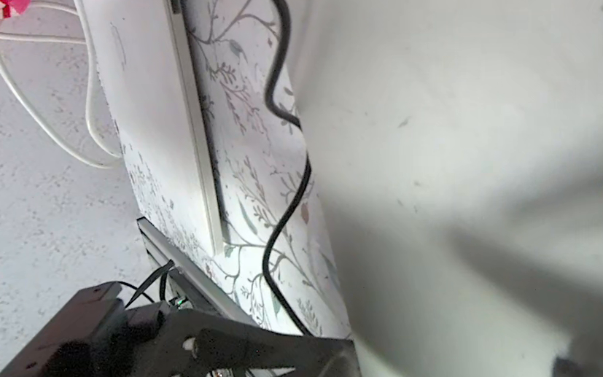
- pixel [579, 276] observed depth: 3.3 in.
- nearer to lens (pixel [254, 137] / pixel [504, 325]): Pixel [504, 325].
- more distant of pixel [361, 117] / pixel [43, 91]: Pixel [43, 91].
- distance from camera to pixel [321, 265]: 9.4 in.
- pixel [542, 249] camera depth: 3.5 in.
